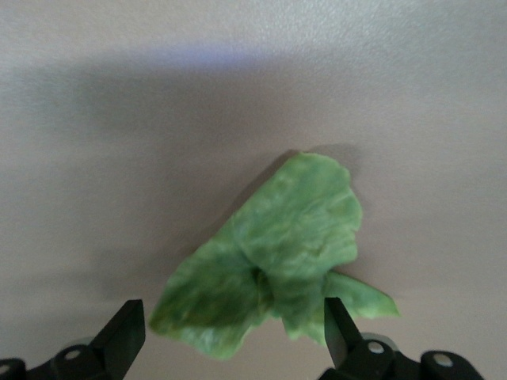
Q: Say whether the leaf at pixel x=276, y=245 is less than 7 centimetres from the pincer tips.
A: Yes.
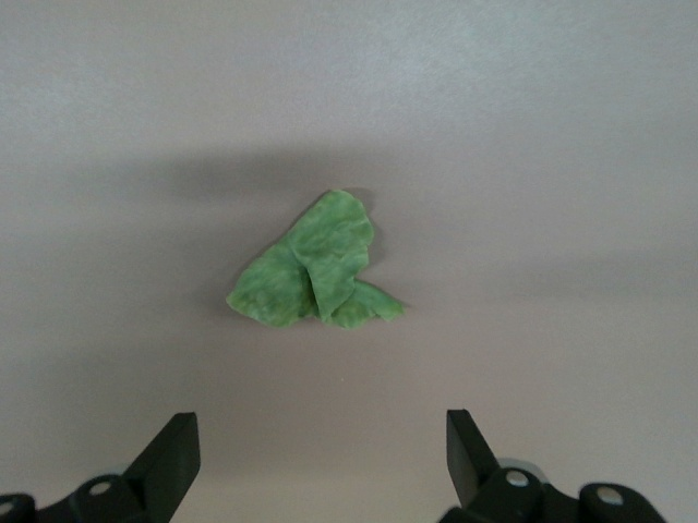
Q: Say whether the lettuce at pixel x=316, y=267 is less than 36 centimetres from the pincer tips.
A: Yes.
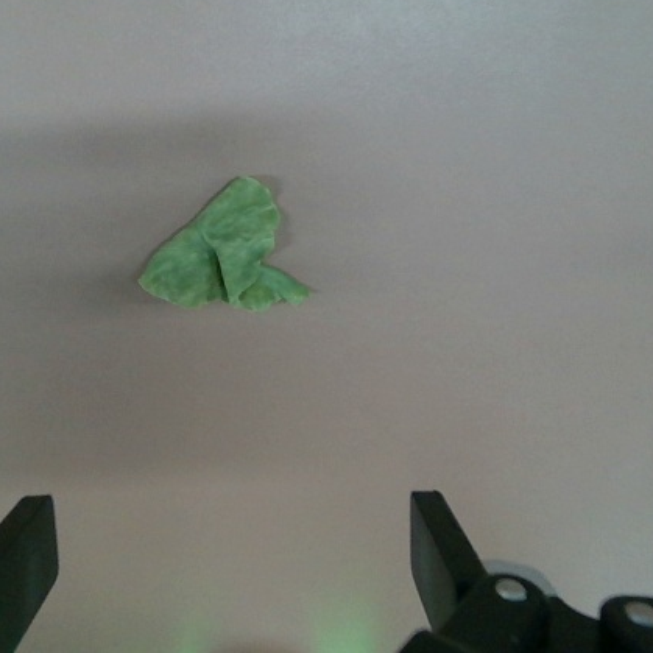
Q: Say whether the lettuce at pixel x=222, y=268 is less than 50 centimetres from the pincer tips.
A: Yes.
